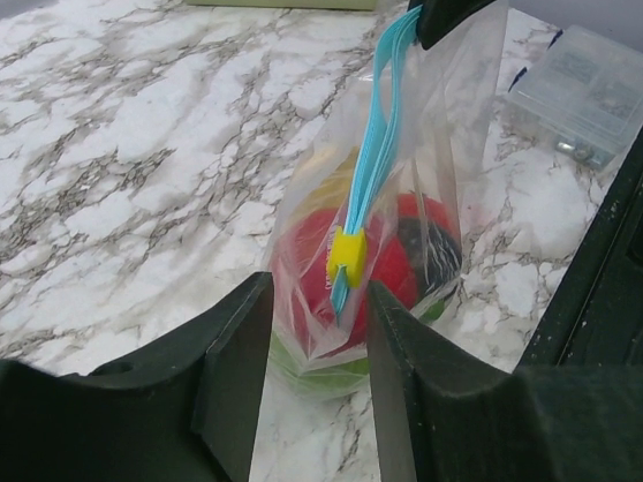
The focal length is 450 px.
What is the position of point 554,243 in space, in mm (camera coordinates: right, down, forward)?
(225, 3, 427)

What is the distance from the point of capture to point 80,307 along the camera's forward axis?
14.10 inches

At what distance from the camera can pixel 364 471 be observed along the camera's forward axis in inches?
12.03

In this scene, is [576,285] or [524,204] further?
[524,204]

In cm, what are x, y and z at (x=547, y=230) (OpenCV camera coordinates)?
(22.3, -1.1, 43.6)

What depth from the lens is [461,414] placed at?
4.2 centimetres

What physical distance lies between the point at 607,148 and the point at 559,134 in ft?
0.165

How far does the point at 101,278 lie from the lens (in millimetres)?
374

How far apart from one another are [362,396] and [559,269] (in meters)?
0.224

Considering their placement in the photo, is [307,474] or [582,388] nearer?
[582,388]

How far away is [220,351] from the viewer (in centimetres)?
8.5

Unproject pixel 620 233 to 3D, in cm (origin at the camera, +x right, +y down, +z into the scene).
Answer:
(30.2, -0.8, 44.2)

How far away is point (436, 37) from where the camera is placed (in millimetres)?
212

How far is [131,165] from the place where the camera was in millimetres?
446

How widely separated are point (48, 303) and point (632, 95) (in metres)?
0.633

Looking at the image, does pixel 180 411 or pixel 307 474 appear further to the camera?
pixel 307 474

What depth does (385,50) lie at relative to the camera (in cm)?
18.9

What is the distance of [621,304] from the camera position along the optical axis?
15.49 inches

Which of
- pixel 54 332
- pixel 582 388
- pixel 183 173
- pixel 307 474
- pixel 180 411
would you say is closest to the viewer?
pixel 582 388

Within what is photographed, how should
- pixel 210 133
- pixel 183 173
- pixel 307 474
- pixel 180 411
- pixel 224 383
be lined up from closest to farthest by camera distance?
pixel 180 411 → pixel 224 383 → pixel 307 474 → pixel 183 173 → pixel 210 133

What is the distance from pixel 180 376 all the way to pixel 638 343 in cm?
42.5

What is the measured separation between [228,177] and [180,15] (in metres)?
0.302

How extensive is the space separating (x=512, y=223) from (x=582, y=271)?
0.077 metres
